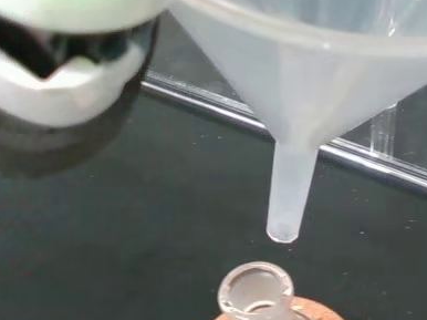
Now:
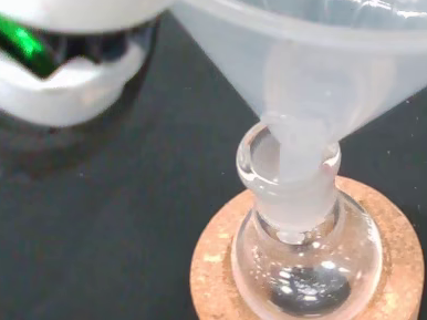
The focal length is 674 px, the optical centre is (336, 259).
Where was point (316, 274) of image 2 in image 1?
out of view
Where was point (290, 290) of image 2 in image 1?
out of view
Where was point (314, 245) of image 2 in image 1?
out of view
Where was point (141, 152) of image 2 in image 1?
[145, 274]
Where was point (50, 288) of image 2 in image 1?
out of view
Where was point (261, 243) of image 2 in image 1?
out of view
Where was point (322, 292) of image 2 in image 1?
out of view
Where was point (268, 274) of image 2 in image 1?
out of view
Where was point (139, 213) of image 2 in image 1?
out of view
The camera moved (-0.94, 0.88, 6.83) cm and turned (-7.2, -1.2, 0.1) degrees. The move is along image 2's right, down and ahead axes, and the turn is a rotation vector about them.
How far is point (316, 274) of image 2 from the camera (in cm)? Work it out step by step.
Match in image 1: out of view, so can't triangulate
Depth ≈ 21.0 cm
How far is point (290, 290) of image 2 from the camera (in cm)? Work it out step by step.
Match in image 1: out of view, so can't triangulate
Depth ≈ 21.1 cm
